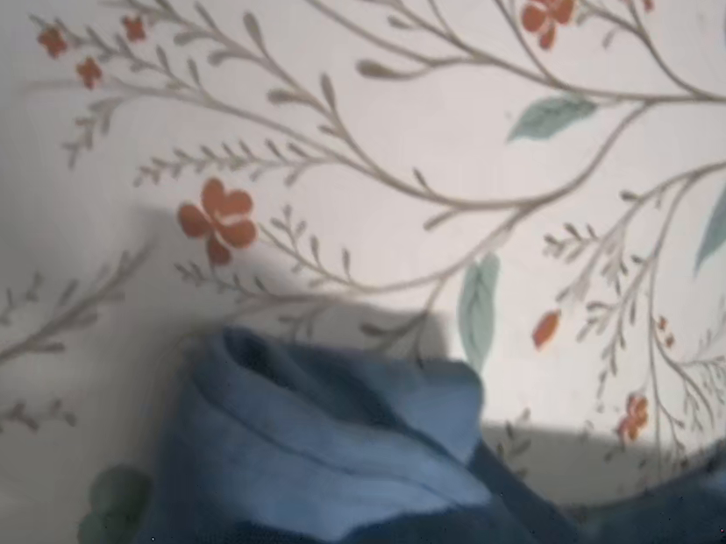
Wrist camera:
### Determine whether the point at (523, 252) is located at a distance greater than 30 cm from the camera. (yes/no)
No.

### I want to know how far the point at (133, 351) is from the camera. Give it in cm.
Approx. 9.6 cm.

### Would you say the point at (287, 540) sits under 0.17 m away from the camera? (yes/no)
Yes.

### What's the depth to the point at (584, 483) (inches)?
Approx. 7.1 in.

